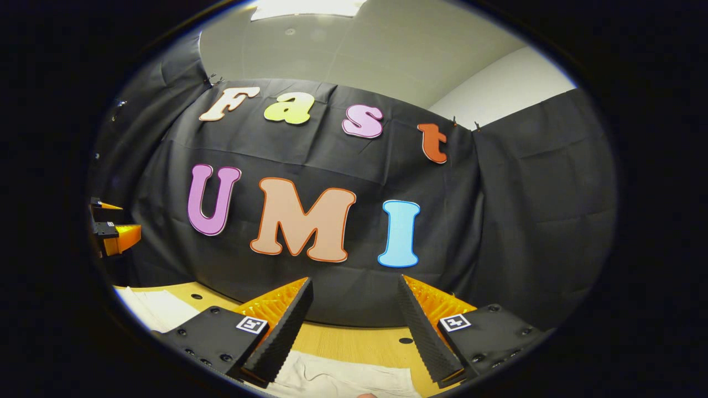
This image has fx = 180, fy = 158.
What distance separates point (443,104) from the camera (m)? 1.981 metres
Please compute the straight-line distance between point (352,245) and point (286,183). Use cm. 35.8 centimetres
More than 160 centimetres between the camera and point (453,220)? Nope
